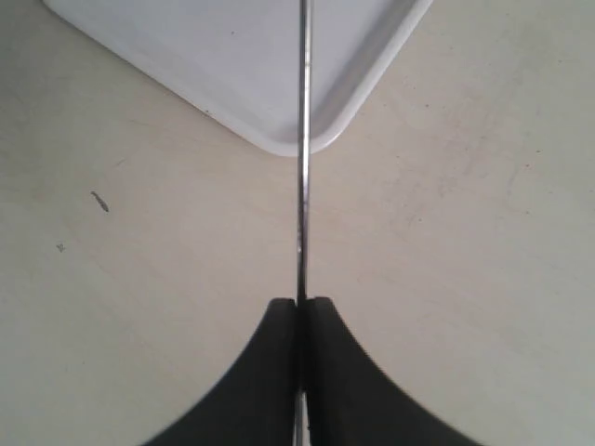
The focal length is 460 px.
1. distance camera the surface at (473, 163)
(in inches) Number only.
9
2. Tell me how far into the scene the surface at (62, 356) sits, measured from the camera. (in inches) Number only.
9
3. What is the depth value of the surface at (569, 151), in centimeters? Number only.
22
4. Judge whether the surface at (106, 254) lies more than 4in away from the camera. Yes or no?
Yes.
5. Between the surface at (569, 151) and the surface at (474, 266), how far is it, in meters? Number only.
0.07
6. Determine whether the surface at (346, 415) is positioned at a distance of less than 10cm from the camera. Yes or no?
Yes.
